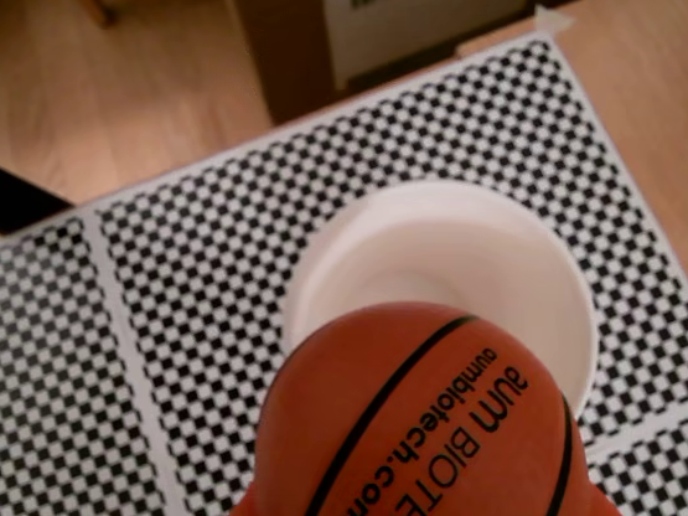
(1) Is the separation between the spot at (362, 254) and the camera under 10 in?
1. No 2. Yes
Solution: 2
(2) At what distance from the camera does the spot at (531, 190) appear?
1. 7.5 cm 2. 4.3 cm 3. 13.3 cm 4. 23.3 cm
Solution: 4
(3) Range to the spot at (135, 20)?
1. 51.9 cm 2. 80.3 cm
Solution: 2
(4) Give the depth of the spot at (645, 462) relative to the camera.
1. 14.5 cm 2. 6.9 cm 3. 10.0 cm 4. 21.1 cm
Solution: 4
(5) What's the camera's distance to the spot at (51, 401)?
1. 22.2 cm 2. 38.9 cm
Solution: 1
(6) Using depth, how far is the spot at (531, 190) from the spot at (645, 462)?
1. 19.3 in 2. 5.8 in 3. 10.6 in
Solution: 2
